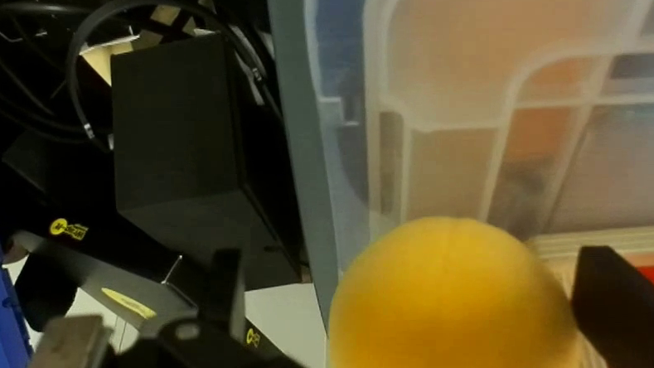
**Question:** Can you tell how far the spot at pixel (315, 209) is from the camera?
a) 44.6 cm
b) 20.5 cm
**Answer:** b

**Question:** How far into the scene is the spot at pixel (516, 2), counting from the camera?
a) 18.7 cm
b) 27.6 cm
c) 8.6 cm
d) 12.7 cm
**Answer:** d

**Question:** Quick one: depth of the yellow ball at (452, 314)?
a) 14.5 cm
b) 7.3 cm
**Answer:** a

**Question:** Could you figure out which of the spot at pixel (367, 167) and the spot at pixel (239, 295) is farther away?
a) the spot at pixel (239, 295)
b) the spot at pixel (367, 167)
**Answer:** b

